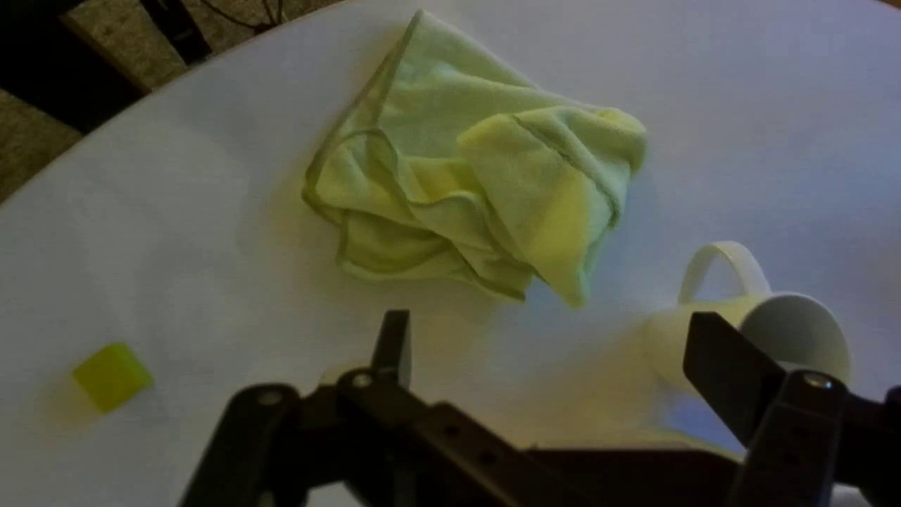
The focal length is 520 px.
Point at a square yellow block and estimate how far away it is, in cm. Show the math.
Location: (110, 375)
Opposite edges: (94, 353), (129, 399)
Span in the image = √((129 - 94)² + (399 - 353)²) = 58 px
Physical span ≈ 3.5 cm
Depth = focal length · physical span / span in the image = 520 · 3.5 / 58 = 31.4 cm
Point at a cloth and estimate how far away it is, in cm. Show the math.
Location: (470, 170)
Opposite edges: (341, 119), (599, 249)
Span in the image = √((599 - 341)² + (249 - 119)²) = 289 px
Physical span ≈ 19.5 cm
Depth = focal length · physical span / span in the image = 520 · 19.5 / 289 = 35.1 cm
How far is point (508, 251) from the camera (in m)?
0.333
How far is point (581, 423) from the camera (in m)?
0.380
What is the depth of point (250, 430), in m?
0.097
